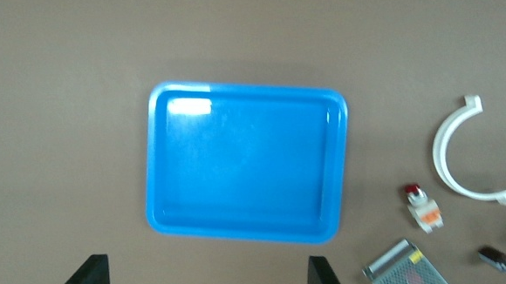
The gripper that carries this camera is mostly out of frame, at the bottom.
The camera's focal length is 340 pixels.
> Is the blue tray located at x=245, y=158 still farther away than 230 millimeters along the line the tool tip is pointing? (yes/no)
Yes
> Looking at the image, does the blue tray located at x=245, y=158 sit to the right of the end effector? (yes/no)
Yes
